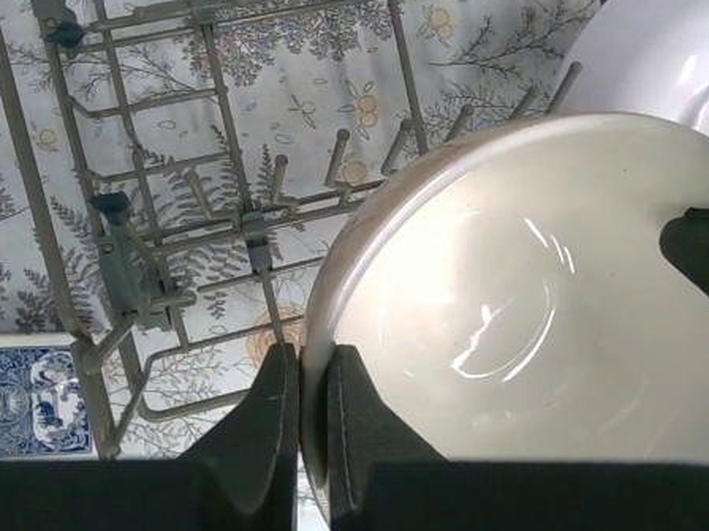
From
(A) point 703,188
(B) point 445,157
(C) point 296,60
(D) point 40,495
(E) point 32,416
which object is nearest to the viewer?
(D) point 40,495

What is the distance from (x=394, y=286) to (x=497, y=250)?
0.03 m

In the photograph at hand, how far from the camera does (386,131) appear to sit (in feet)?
1.20

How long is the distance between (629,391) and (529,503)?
0.17m

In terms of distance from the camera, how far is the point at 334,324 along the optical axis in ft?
0.42

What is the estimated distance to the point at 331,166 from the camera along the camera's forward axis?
1.181 feet

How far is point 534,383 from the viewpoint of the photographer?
0.637 ft

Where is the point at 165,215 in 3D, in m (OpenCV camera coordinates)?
(-0.097, -0.026, 0.346)

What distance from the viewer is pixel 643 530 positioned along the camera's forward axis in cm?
3.3

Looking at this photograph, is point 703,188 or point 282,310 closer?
point 703,188

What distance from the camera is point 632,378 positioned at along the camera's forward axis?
188 mm

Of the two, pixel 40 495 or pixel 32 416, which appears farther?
pixel 32 416

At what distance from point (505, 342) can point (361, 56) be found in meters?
0.21

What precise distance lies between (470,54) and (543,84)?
4.5 centimetres

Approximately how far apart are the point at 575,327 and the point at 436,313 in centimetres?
4.0

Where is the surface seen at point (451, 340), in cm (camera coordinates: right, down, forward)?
(2.7, 2.1, 18.9)

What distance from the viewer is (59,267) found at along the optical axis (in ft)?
0.60

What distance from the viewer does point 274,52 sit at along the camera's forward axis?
0.35 m

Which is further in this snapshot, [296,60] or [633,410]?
[296,60]

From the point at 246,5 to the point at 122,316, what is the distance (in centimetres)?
17.8

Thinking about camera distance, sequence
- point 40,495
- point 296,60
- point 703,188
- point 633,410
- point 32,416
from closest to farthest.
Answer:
point 40,495, point 703,188, point 633,410, point 32,416, point 296,60

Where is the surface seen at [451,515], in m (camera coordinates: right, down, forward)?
(0.005, 0.012, 0.033)

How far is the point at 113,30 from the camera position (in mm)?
332
